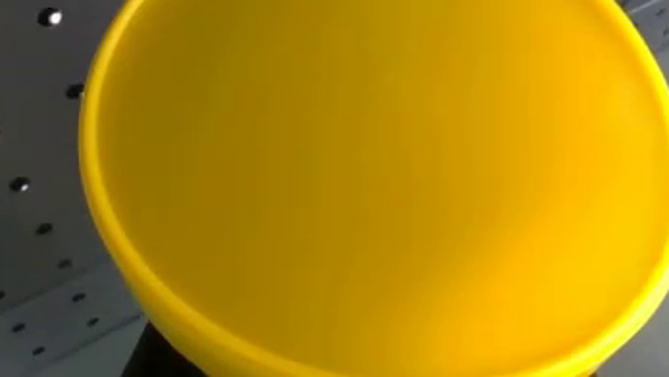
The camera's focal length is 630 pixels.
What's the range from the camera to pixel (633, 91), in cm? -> 7.3
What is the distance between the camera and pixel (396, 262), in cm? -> 6.1
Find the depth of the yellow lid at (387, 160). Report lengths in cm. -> 6.6
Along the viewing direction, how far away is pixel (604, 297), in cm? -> 6.1
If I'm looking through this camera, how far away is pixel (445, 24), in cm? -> 7.5
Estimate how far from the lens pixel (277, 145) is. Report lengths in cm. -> 6.6
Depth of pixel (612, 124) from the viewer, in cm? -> 7.1
